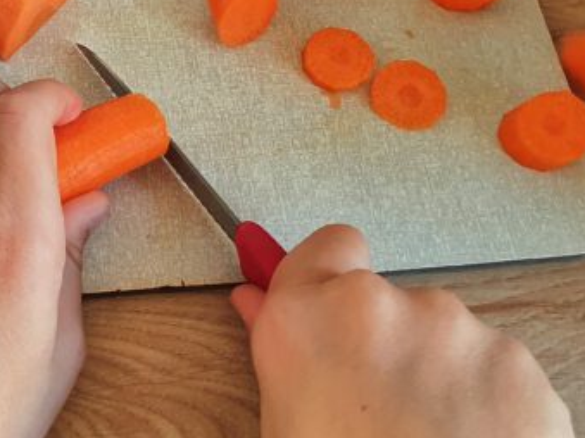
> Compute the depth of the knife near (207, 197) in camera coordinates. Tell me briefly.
It's about 52.2 centimeters away.
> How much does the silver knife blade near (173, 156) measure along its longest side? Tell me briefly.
Estimated 7.8 centimeters.
